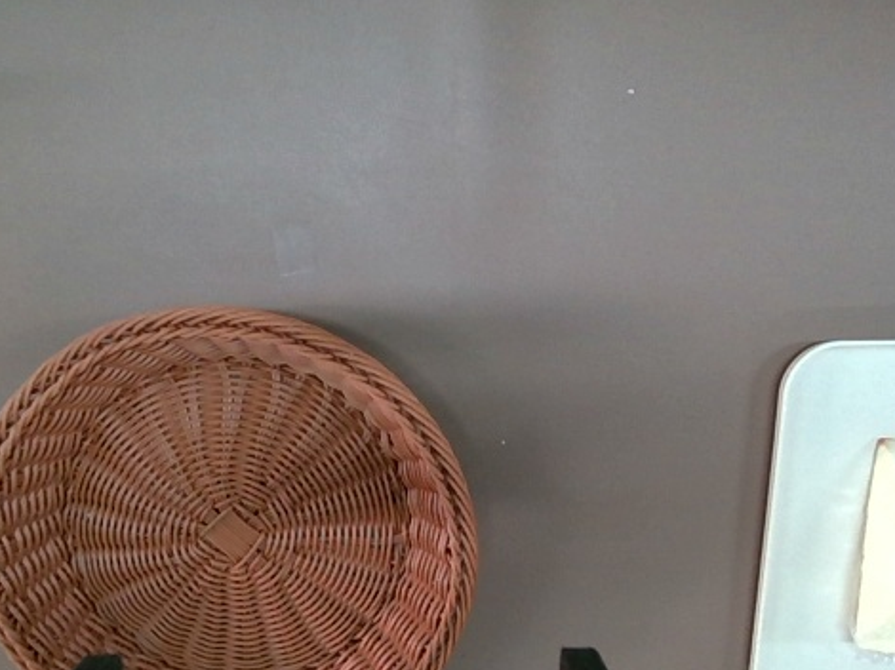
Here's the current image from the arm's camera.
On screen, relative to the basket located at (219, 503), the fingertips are lower.
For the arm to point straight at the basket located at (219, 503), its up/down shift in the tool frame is 0.069 m down.
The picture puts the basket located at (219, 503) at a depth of 0.468 m.
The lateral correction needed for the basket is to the left.
